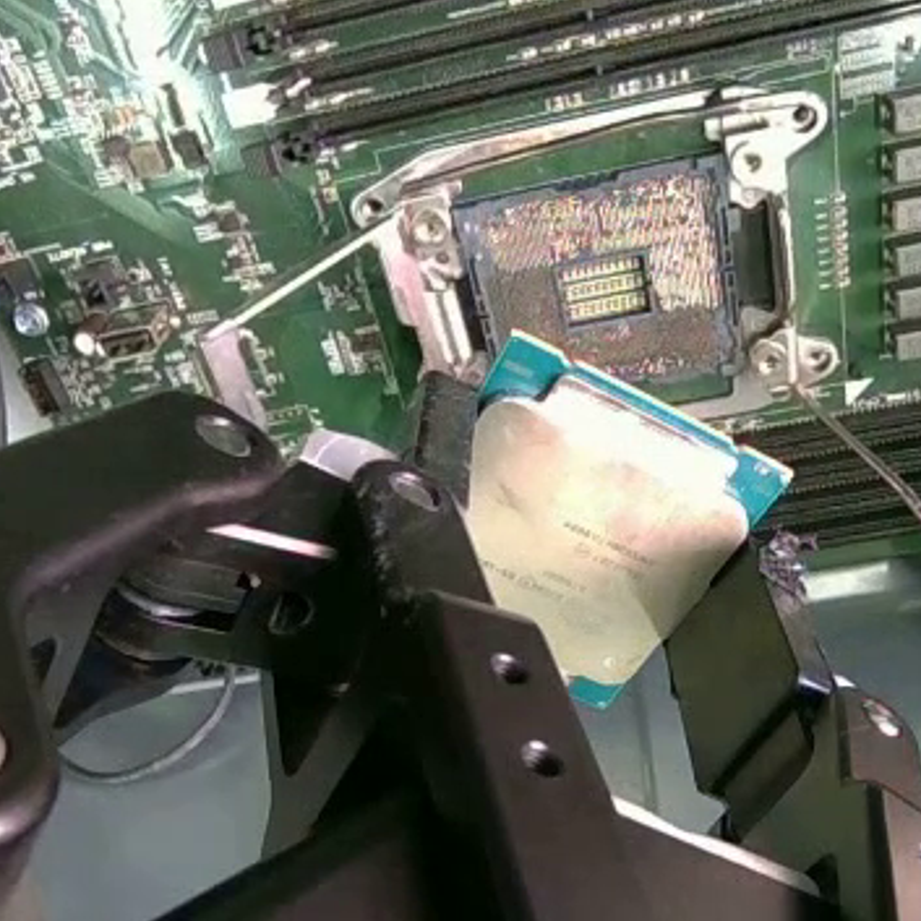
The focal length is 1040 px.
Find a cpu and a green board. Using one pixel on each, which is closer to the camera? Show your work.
Cpu: at (632, 507), depth ≈ 14.2 cm
Green board: at (87, 105), depth ≈ 21.7 cm
Comparison: 14.2 < 21.7
Closer: cpu
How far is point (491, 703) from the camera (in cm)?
8.2
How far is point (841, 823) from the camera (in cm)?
9.8
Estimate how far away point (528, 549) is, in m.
0.148
